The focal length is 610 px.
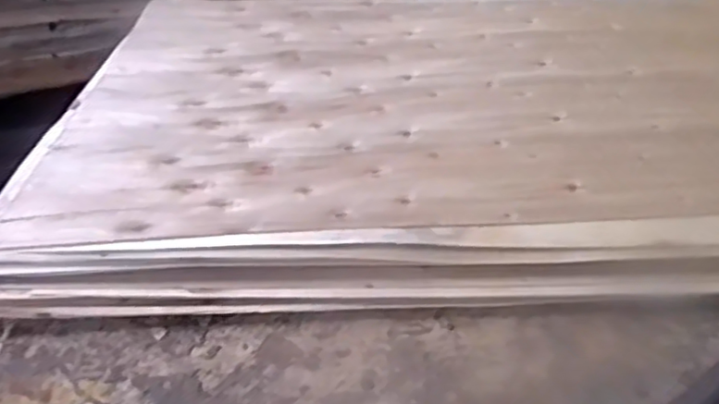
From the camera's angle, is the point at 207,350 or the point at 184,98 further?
the point at 184,98

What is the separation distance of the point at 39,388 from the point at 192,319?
0.15 m

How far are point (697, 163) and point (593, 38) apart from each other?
0.31m

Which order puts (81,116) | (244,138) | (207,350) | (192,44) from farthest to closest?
(192,44) → (81,116) → (244,138) → (207,350)

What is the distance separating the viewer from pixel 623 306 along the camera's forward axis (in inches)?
25.99

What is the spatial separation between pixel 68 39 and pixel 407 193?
1.42 metres

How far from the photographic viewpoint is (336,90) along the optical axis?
0.95 m

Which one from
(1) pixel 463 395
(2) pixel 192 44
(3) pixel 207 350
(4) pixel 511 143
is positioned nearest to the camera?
(1) pixel 463 395

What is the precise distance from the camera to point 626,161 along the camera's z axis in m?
0.77

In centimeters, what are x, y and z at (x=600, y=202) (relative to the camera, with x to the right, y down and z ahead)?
(30.7, 0.0, 72.9)

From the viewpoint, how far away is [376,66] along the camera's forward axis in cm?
98.9

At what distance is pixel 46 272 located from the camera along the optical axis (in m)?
0.78

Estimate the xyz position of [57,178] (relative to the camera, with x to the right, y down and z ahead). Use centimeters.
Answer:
(-36.7, -3.1, 87.3)

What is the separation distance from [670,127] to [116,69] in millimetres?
868

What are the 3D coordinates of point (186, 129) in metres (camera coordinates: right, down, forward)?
(-0.231, -0.103, 0.928)

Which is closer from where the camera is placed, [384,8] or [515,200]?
[515,200]

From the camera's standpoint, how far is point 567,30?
0.99m

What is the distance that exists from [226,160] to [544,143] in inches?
16.88

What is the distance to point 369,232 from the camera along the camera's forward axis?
73.2 centimetres

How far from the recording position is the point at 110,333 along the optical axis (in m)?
0.75

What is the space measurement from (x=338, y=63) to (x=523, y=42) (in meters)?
0.31

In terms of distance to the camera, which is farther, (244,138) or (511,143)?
(244,138)

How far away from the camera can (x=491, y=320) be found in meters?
0.70
